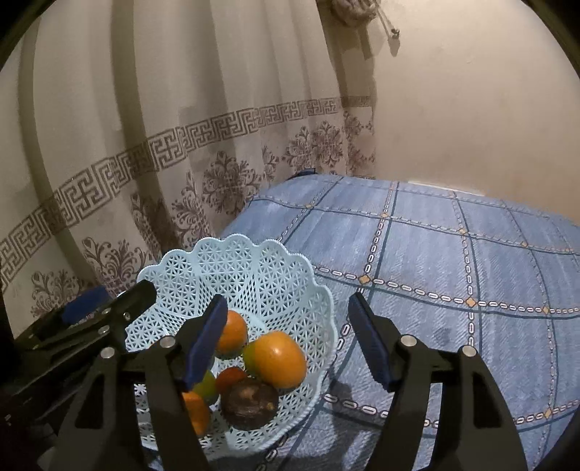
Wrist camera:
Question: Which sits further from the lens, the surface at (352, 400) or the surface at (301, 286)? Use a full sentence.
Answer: Ranking the surface at (301, 286) and the surface at (352, 400) by depth, the farther comes out as the surface at (301, 286).

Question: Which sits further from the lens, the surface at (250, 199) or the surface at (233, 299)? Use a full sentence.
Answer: Ranking the surface at (233, 299) and the surface at (250, 199) by depth, the farther comes out as the surface at (250, 199).

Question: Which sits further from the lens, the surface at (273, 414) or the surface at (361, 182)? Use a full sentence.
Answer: Ranking the surface at (361, 182) and the surface at (273, 414) by depth, the farther comes out as the surface at (361, 182).

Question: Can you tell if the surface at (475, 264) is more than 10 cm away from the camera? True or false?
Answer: true

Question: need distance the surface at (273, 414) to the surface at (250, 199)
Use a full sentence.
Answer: A straight line from the surface at (273, 414) to the surface at (250, 199) would be 38.2 cm long.

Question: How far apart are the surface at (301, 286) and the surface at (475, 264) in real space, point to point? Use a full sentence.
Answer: The actual distance between the surface at (301, 286) and the surface at (475, 264) is close to 22.1 cm.

